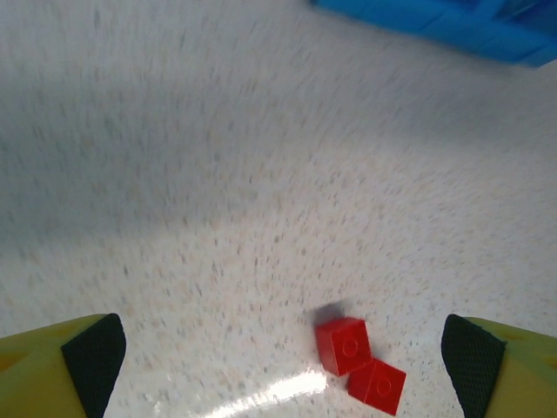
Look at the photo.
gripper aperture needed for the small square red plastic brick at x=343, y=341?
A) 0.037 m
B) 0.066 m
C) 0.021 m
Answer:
A)
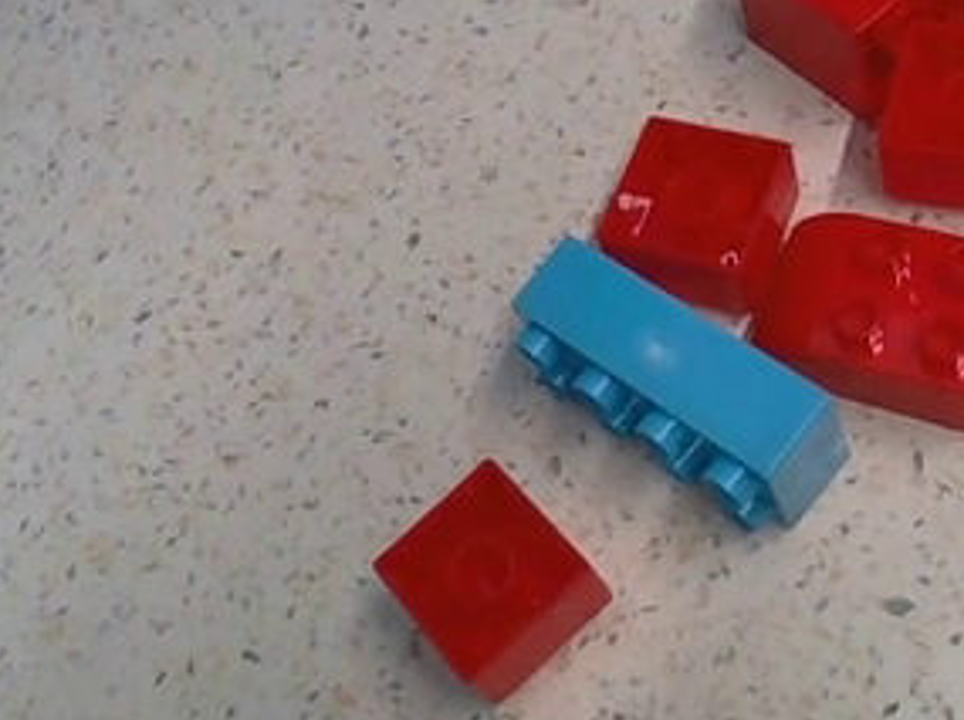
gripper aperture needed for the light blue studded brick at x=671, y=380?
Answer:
0.026 m
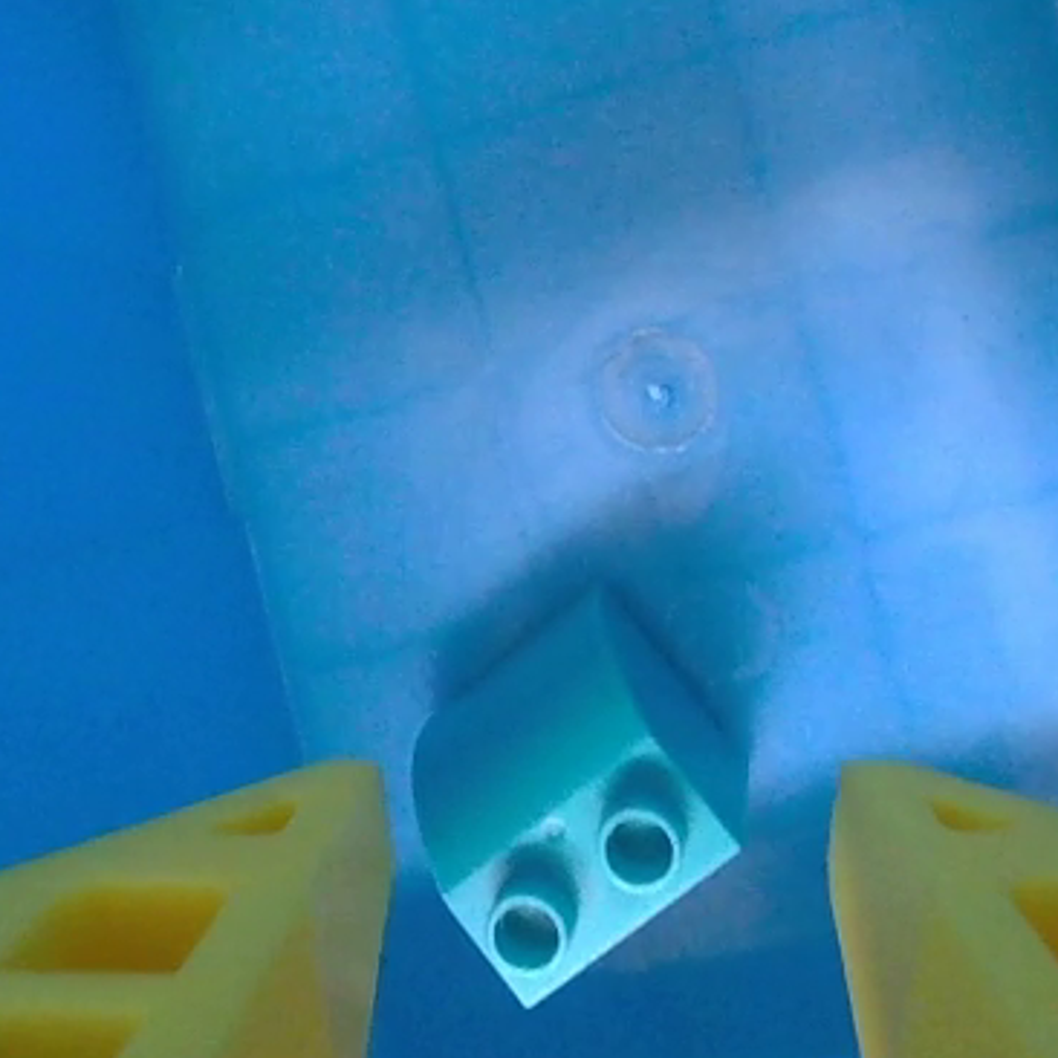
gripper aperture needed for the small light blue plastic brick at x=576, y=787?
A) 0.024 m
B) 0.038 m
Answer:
B)
